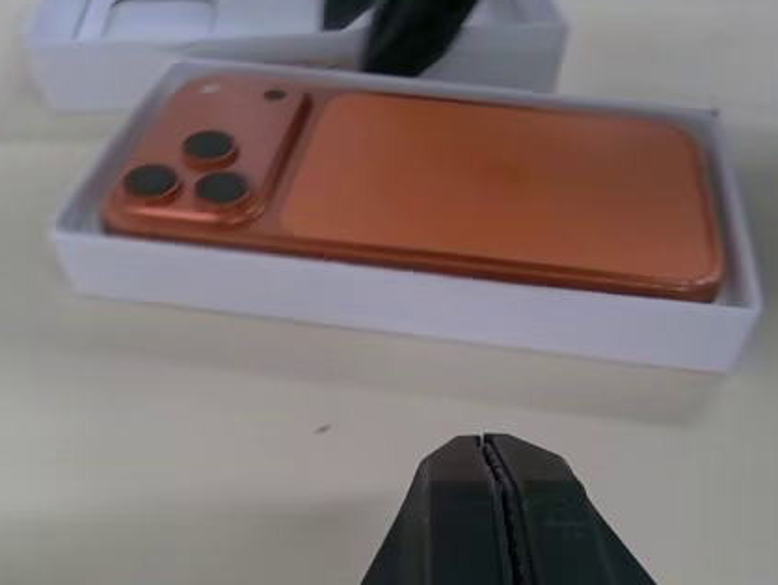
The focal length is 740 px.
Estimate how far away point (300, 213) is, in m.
0.173
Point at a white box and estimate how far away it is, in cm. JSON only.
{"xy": [589, 325], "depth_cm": 16.5}
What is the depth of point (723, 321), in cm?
16.0
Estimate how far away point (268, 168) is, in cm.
18.2
